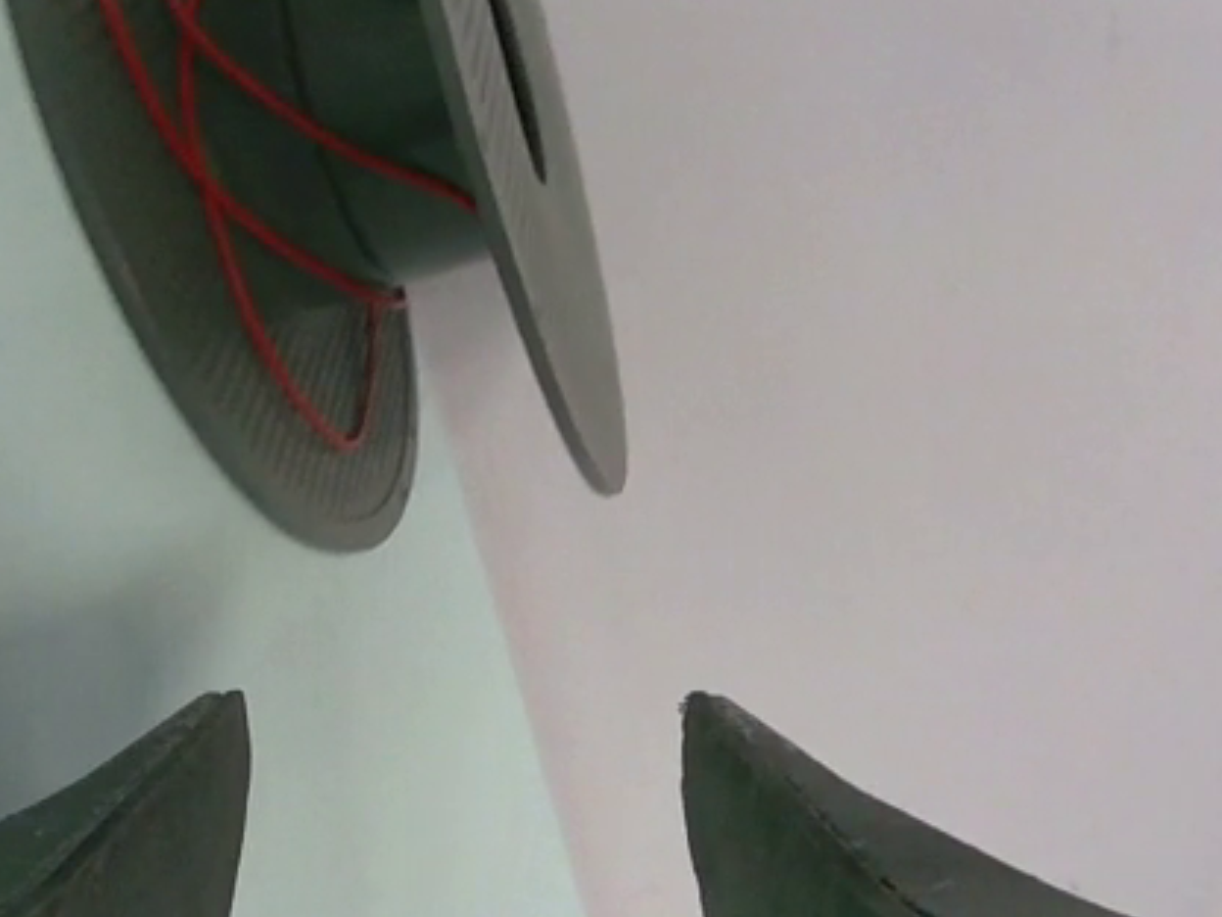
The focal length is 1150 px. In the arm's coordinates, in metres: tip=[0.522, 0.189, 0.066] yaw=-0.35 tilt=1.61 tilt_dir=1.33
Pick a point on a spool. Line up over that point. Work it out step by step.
Spool: pixel (389, 16)
Where the gripper would land: (81, 793)
Error right in the picture ≈ -0.039 m (measured in the arm's xy plane; from this camera angle, the point appears right of the landing spot)
Error up in the picture ≈ 0.151 m
Picture right, in the arm's axes = (cos(yaw), sin(yaw)) = (cos(-0.35), sin(-0.35)) = (0.939, -0.343)
Picture up, in the arm's axes = (-sin(yaw), cos(yaw)) = (0.343, 0.939)
Move = error right * picture right + error up * picture up = -0.039 * (0.939, -0.343) + 0.151 * (0.343, 0.939) = (0.015, 0.155) m
Target = tip + move = (0.522, 0.189) + (0.015, 0.155) = (0.537, 0.344) m
Distance to move = sqrt(0.015^2 + 0.155^2) = 0.156 m
Already lined up (within 0.02 m)? 0.156 >= 0.02, so no
